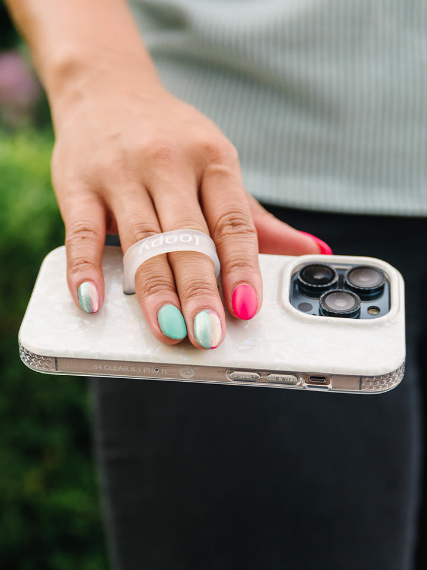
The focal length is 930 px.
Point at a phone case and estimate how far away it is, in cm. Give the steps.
Position in the image: (241, 347)
Endpoints: (22, 326), (404, 347)
Size in pixels = √((404 - 22)² + (347 - 326)²) = 383 px
True size ≈ 15.1 cm
Depth = focal length · true size / size in pixels = 930 · 15.1 / 383 = 36.7 cm
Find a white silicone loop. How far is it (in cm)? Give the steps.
Position in the image: (165, 247)
Endpoints: (124, 264), (209, 238)
Size in pixels = √((209 - 124)² + (264 - 238)²) = 89 px
True size ≈ 3.5 cm
Depth = focal length · true size / size in pixels = 930 · 3.5 / 89 = 36.6 cm
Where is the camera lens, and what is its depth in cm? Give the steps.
Position in the image: (340, 304)
Endpoints: (319, 302), (360, 305)
Size in pixels = √((360 - 319)² + (305 - 302)²) = 41 px
True size ≈ 1.7 cm
Depth = focal length · true size / size in pixels = 930 · 1.7 / 41 = 38.6 cm
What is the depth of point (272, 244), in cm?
41.2
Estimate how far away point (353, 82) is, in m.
0.412
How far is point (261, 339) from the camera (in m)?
0.368
